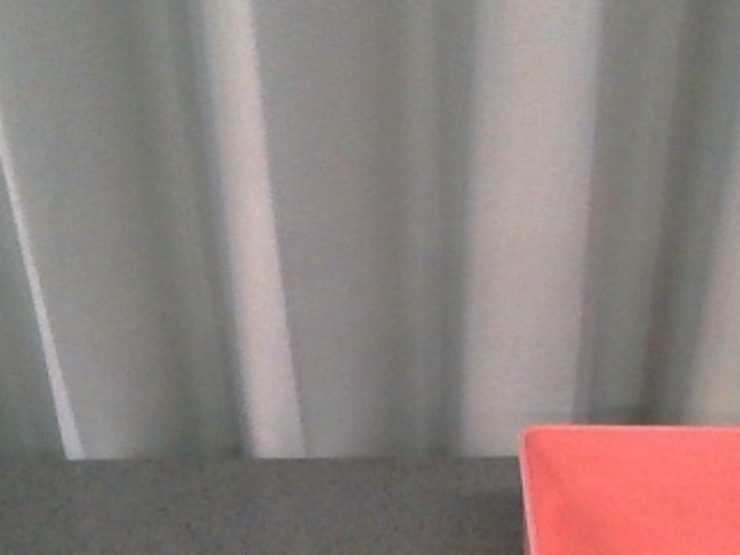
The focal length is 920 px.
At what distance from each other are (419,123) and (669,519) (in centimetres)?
28.3

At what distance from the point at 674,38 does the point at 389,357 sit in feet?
0.902

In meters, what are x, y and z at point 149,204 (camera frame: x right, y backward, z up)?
(-0.144, -0.622, 0.046)

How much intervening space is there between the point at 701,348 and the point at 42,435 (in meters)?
0.482

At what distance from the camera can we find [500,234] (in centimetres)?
59.8

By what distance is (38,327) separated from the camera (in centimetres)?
63.1

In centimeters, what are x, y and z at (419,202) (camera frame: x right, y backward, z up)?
(3.3, -60.9, 4.8)

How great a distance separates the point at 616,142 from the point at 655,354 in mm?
164

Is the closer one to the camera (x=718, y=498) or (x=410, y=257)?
(x=718, y=498)

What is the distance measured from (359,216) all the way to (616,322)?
196 millimetres

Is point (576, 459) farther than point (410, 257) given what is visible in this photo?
No

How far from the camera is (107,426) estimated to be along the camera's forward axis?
0.664m

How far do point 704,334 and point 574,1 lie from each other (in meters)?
0.237

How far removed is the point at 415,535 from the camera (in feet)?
1.855

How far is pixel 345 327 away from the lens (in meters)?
0.633

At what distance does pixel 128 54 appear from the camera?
1.920ft

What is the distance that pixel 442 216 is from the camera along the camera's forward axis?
610 millimetres

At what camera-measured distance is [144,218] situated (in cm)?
62.3

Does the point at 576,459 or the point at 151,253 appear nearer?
the point at 576,459

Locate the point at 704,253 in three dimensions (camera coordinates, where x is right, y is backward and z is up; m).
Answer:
(0.220, -0.603, 0.016)

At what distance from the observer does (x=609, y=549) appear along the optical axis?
51.5 cm
